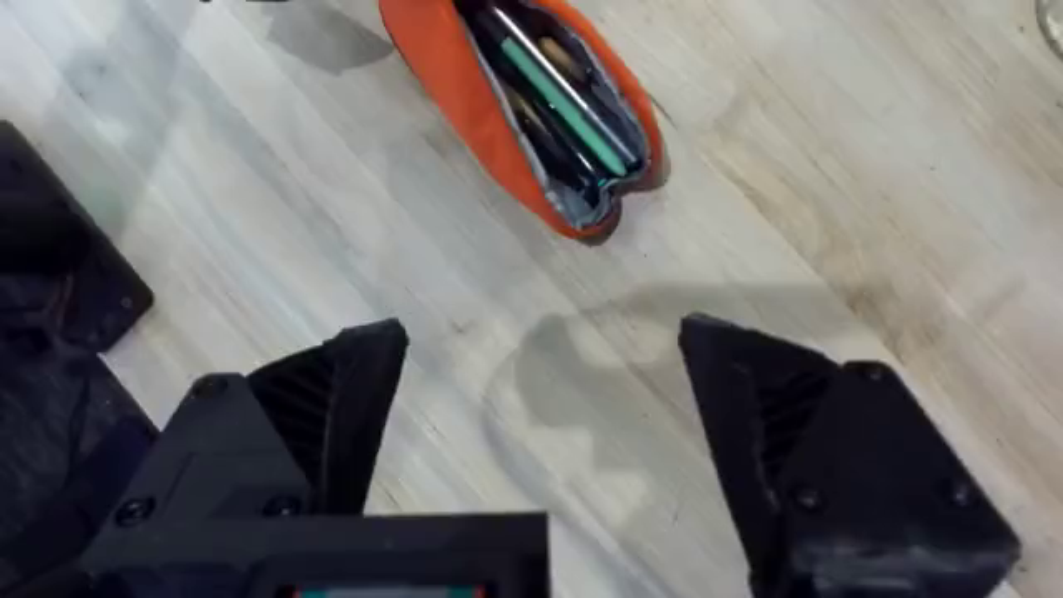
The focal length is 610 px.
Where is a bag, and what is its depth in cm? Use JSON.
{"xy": [552, 118], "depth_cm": 38.8}
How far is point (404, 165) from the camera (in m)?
0.445
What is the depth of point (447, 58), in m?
0.360
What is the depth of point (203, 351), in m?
0.474
